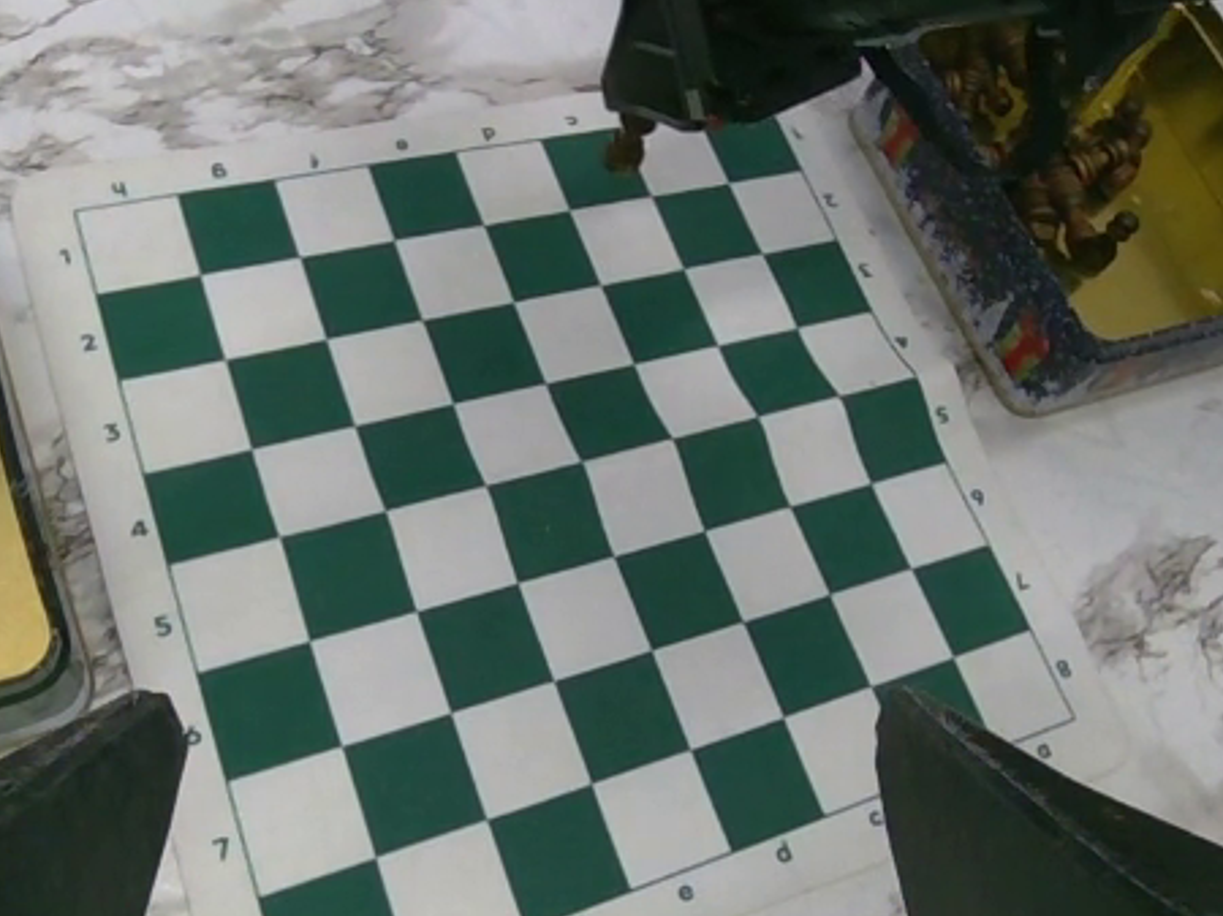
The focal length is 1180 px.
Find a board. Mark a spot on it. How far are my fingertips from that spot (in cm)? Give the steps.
Where the fingertips would meet: at (524, 718), depth ≈ 14.9 cm
Board: at (550, 512), depth ≈ 42.6 cm
Forward = object depth - fingertip depth = 42.6 - 14.9 = 27.7 cm
Right of the fingertips ≈ -0.4 cm
Down from the fingertips ≈ -3.9 cm
Total distance = √(forward² + right² + down²) = √(27.7² + (-0.4)² + (-3.9)²) = 28.0 cm
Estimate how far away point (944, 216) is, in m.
0.491
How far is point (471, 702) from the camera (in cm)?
39.4
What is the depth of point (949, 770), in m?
0.122
